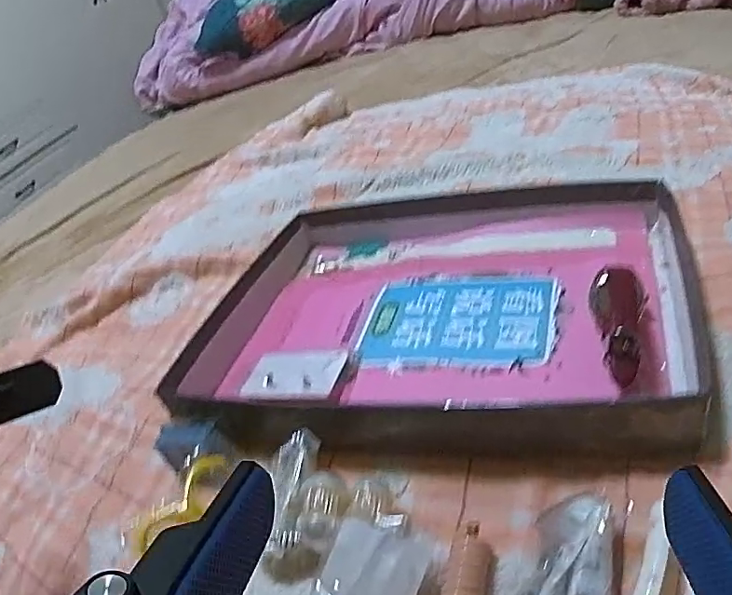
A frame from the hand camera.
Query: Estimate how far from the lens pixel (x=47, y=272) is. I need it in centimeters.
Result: about 77.4 centimeters
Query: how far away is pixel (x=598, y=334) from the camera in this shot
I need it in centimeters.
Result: about 31.1 centimeters
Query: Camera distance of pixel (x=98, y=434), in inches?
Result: about 14.8 inches
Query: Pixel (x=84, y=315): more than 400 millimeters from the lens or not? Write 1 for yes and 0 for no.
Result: 1
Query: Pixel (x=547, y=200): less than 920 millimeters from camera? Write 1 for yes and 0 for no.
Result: 1
